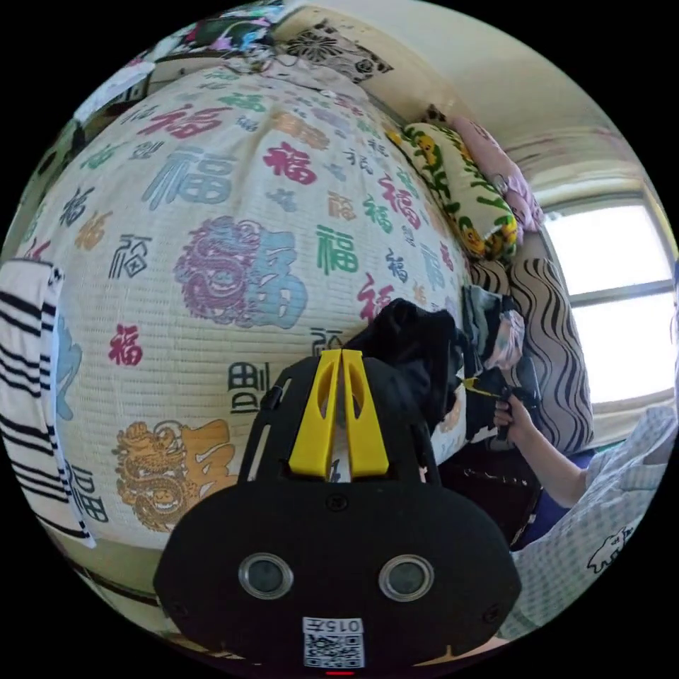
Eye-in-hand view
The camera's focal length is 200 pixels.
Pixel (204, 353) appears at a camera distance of 18.2 cm.
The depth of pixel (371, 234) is 37.3 cm.
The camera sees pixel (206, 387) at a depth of 18.0 cm.
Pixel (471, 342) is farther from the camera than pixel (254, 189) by 39.1 cm.
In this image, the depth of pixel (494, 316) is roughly 62.0 cm.
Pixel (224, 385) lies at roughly 19.2 cm from the camera.
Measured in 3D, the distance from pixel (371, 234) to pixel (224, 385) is 37.9 cm.
